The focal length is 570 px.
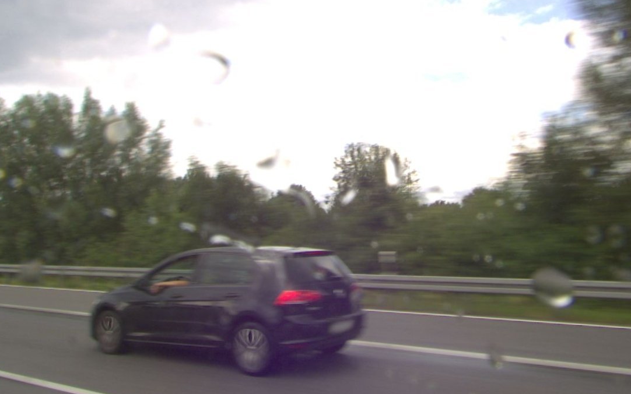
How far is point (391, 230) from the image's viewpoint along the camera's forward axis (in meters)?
17.3

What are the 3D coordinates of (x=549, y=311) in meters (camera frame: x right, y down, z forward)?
(4.90, 2.30, 11.66)

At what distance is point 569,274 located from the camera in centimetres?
1342

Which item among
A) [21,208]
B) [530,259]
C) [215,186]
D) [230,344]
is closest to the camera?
[230,344]

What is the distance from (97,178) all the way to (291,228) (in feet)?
36.6

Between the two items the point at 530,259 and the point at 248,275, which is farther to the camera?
the point at 530,259

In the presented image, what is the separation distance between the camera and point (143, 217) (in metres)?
27.9

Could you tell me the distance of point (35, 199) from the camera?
1065 inches

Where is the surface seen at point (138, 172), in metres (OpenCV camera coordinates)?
(-8.82, -1.13, 29.21)

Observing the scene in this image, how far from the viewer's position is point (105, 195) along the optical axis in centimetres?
2975

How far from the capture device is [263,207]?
22067 millimetres

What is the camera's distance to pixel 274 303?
20.5 ft

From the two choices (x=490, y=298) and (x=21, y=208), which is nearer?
(x=490, y=298)

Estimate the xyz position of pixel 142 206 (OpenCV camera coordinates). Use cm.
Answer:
(-912, 52, 3072)

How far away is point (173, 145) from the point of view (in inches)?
1236

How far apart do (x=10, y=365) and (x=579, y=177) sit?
532 inches

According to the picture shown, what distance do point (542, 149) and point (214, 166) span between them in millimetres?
11779

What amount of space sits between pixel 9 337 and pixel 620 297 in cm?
1080

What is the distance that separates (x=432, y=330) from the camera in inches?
377

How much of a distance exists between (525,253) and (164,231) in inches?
612

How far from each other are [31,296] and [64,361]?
1041cm

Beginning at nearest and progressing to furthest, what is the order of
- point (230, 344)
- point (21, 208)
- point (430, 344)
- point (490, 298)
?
point (230, 344), point (430, 344), point (490, 298), point (21, 208)
